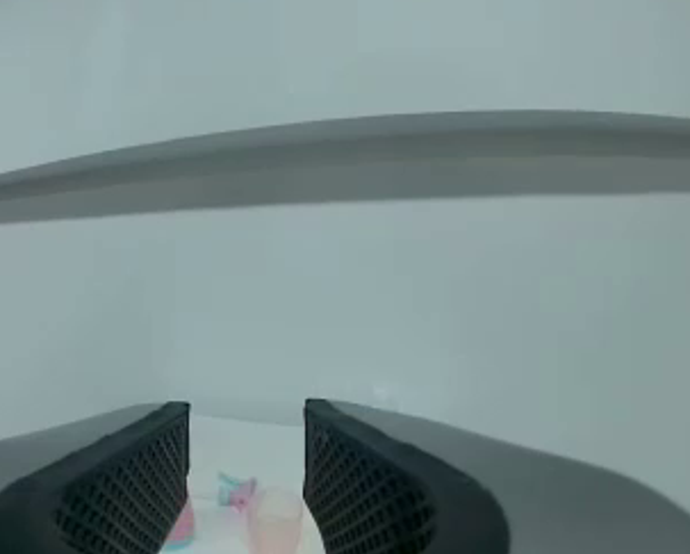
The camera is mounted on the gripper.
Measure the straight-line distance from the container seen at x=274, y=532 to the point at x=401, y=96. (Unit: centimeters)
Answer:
81.9 cm
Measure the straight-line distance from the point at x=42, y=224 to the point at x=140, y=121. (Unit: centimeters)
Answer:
65.6 cm
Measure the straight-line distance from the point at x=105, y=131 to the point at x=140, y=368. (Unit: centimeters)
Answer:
73.7 cm
